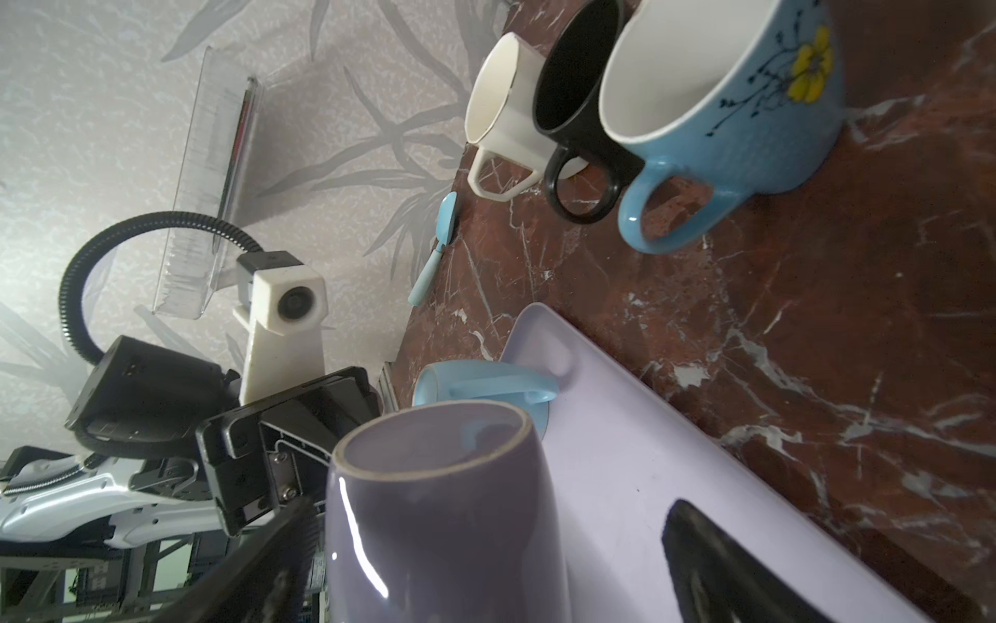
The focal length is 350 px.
Prompt: What side-to-side motion aligns the claw with the light-blue mug at [721, 96], in metres? Return JSON. Use signs: + is left.
Response: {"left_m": -0.090}

Prompt: Does the white mug at [503, 133] lie closer than 0.1 meters to the tips of the claw? Return JSON.
Response: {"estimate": false}

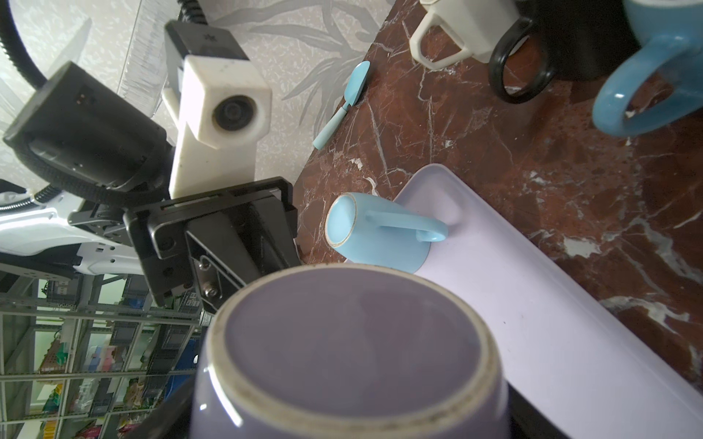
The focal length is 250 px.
Prompt: What side-to-side motion aligns the claw with the light-blue mug at [377, 233], in metres? Return JSON. Count left as positive.
Response: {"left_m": -0.038}

Prompt: Does the white mug at [474, 22] lie closer than 0.14 meters to the tips of the claw? Return JSON.
Response: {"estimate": false}

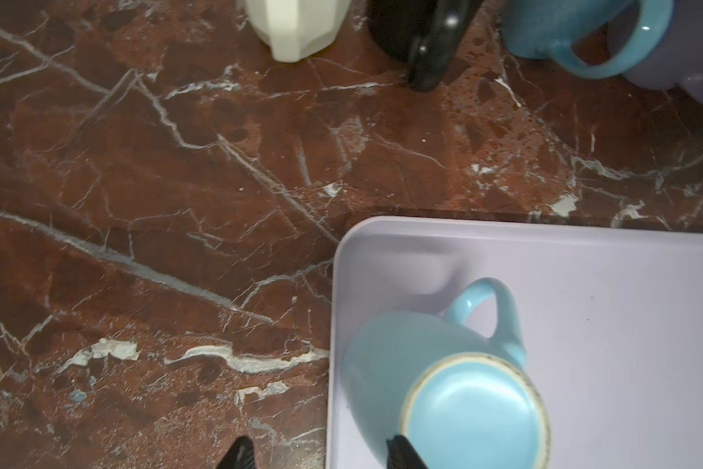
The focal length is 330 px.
Prompt: What side-to-side motion aligns the claw with the handle at [512, 342], in metres? Return JSON. Use signs: + is left.
Response: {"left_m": -0.082}

Prompt: Does the blue mug at [553, 11] lie closer than 0.7 meters to the tips of the claw? Return JSON.
Response: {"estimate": true}

